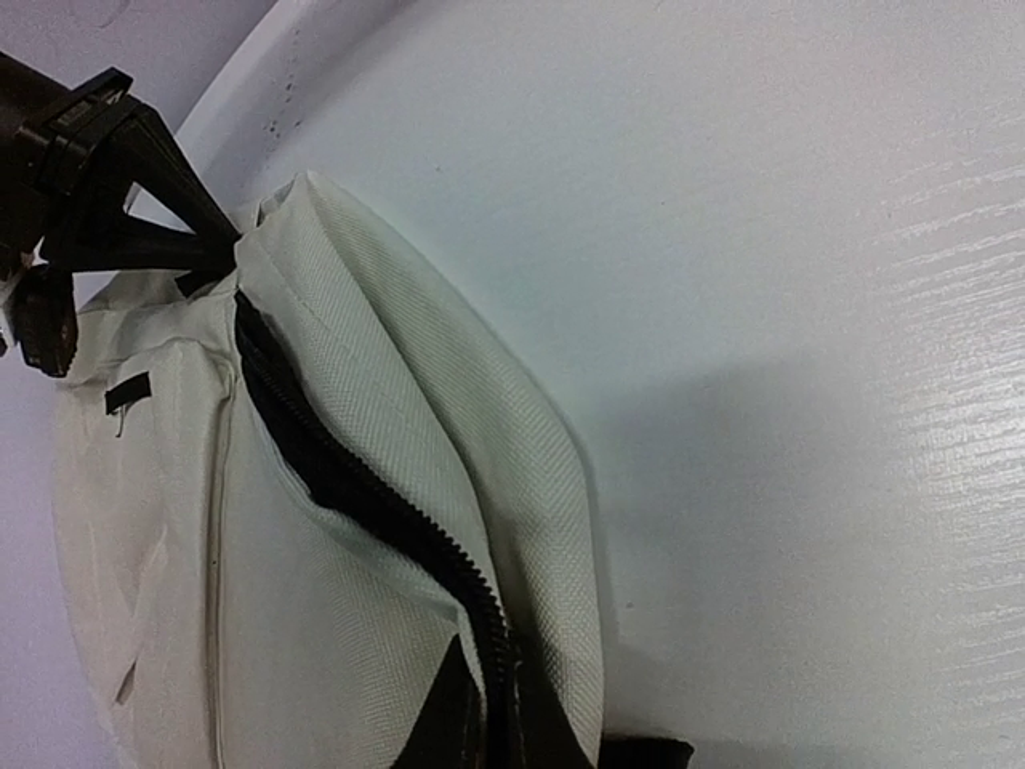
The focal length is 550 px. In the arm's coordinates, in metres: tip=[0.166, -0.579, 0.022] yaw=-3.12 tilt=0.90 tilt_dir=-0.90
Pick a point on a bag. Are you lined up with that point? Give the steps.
Bag: at (322, 505)
Where the gripper would land, going straight down: (552, 631)
Gap right in the picture ≈ -0.059 m
Gap up in the picture ≈ 0.027 m
Picture right, in the arm's axes = (cos(yaw), sin(yaw)) = (cos(-3.12), sin(-3.12)) = (-1.000, -0.022)
Picture up, in the arm's axes = (-sin(yaw), cos(yaw)) = (0.022, -1.000)
Move = gap right × picture right + gap up × picture up = -0.059 × (-1.000, -0.022) + 0.027 × (0.022, -1.000) = (0.060, -0.026) m
Goal = tip + move = (0.166, -0.579) + (0.060, -0.026) = (0.226, -0.605) m
Length of the move = √(0.060² + (-0.026)²) = 0.065 m
Lined up (within 0.02 m)? 0.065 ≥ 0.02, so no
